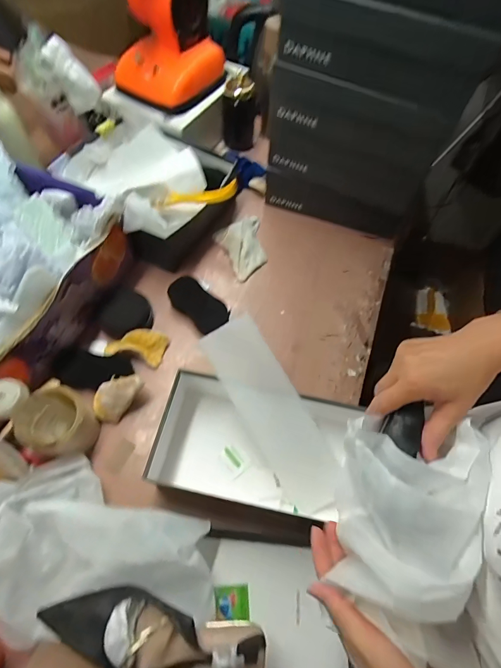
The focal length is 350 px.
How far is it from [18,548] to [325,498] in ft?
1.261

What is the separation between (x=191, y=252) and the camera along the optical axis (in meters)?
0.753

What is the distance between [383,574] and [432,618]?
40 millimetres

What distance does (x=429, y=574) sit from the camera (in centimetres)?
27.5

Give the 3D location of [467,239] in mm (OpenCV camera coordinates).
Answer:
(663, -289, 1086)

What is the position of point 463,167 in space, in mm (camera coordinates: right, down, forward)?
(608, -476, 1013)

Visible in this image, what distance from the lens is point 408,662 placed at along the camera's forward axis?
278 mm

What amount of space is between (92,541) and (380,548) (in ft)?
1.078

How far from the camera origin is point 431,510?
28.0 cm

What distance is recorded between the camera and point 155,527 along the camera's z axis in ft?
1.393

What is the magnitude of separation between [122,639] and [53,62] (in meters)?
0.891

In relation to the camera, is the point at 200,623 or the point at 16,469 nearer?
the point at 200,623

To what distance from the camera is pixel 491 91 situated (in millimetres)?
782

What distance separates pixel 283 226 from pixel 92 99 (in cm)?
47.1

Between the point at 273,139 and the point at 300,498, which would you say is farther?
the point at 273,139

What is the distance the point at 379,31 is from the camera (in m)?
0.444

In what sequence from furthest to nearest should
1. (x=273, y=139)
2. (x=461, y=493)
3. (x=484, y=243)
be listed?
(x=484, y=243) > (x=273, y=139) > (x=461, y=493)

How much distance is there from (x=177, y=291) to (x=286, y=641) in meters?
0.534

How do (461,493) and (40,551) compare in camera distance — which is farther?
(40,551)

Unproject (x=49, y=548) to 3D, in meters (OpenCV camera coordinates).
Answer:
(-0.243, 0.260, 0.430)

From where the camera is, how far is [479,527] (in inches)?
10.58

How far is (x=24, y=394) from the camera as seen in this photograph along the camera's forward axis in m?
0.413

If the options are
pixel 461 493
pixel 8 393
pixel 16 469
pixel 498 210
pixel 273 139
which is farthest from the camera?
pixel 498 210
